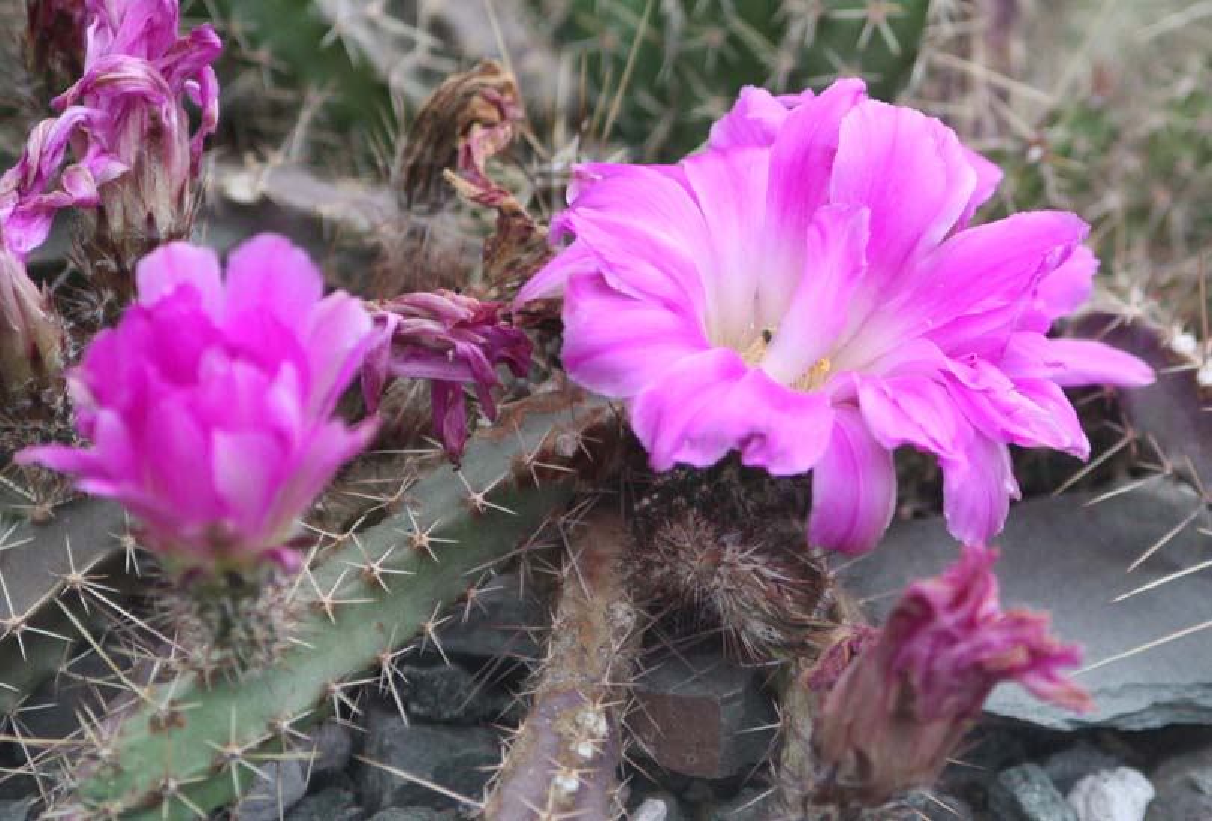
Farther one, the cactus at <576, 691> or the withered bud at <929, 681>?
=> cactus
